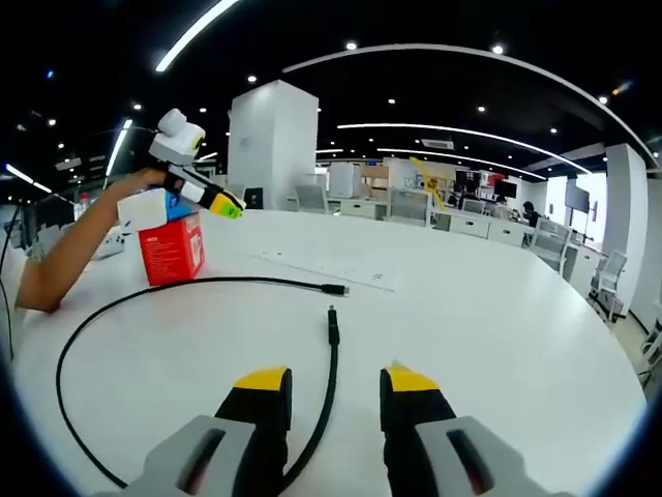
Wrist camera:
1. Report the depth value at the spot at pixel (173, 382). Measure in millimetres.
approximately 118 mm
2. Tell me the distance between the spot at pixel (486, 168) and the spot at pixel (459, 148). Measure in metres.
approximately 0.948 m
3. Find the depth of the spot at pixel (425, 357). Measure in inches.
approximately 6.7 in
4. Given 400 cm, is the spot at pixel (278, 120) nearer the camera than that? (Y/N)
Y
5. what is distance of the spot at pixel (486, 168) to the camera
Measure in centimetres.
approximately 460.4 cm
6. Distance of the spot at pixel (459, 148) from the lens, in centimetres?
approximately 478.1 cm
